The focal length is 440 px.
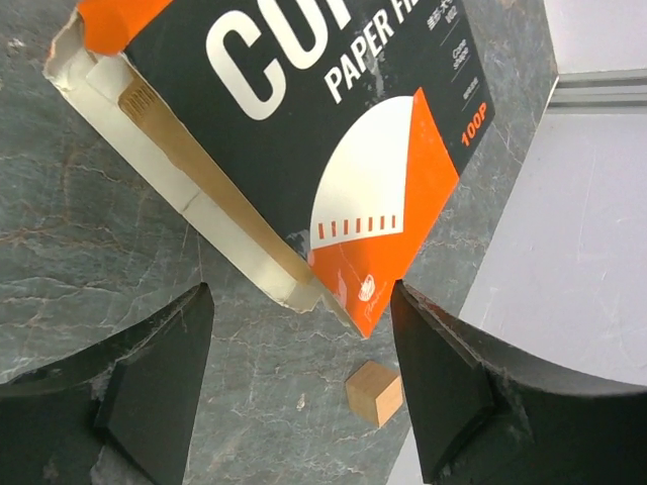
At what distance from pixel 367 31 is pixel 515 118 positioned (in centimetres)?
28.5

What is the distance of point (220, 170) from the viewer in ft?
0.37

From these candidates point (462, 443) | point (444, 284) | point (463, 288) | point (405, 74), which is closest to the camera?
point (462, 443)

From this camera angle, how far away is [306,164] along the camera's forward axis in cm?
13.3

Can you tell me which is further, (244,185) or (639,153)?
(639,153)

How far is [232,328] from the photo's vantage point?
0.20 meters

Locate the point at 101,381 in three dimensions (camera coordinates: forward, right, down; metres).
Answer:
(0.070, -0.037, 0.023)

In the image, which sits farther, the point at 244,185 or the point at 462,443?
the point at 244,185

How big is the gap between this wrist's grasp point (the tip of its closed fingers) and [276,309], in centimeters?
7.2

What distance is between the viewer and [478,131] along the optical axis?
0.21 meters

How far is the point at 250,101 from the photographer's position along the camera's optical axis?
11.4 cm

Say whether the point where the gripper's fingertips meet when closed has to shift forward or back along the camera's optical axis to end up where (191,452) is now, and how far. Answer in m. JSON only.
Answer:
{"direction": "forward", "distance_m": 0.048}

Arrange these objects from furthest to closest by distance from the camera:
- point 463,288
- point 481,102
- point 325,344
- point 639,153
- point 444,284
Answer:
point 639,153, point 463,288, point 444,284, point 325,344, point 481,102

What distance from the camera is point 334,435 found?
0.28 meters

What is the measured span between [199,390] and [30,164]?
8.6 centimetres

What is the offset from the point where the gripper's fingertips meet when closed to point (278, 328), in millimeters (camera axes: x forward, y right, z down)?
(73, -16, 27)

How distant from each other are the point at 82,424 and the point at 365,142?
11.9cm

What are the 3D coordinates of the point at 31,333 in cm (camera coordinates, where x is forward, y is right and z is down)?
(13.9, -9.6, 3.0)

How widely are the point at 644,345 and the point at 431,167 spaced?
0.917 feet

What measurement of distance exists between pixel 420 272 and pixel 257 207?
0.700 feet

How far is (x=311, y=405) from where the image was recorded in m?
0.26

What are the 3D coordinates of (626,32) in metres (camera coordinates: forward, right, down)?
(0.393, 0.266, -0.184)

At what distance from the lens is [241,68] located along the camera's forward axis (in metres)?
0.11

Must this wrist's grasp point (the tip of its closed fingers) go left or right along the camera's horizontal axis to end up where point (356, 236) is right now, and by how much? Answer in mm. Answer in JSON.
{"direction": "right", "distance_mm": 19}

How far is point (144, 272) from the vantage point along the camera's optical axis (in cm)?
16.3

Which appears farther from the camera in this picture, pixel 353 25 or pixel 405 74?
pixel 405 74

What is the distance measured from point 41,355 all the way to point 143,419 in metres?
0.08
